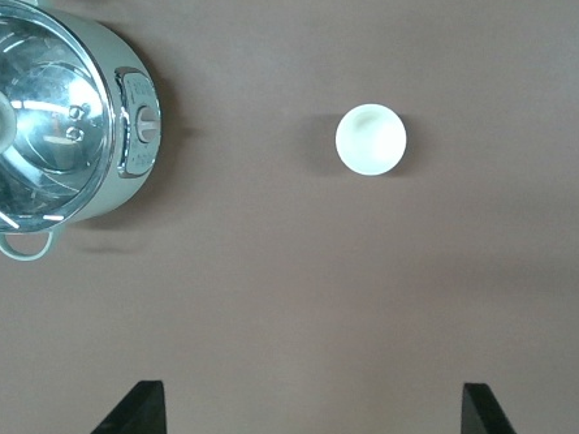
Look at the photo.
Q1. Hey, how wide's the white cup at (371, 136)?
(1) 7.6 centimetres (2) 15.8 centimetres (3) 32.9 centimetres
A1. (1) 7.6 centimetres

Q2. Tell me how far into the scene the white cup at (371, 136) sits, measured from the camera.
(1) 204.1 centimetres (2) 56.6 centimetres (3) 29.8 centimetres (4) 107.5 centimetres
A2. (2) 56.6 centimetres

